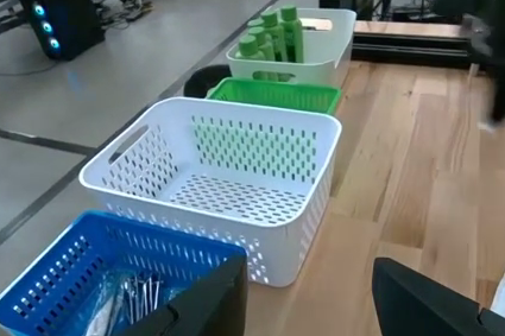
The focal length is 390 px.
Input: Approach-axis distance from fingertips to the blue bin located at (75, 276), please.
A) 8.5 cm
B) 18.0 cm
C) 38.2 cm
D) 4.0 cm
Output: B
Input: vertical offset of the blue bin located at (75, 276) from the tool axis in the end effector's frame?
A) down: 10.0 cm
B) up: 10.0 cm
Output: A
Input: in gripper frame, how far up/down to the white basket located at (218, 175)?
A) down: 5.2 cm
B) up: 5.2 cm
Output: A
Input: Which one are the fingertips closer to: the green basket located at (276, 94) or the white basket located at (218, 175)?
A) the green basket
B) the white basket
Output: B
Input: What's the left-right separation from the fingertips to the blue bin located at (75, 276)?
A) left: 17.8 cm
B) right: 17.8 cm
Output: A
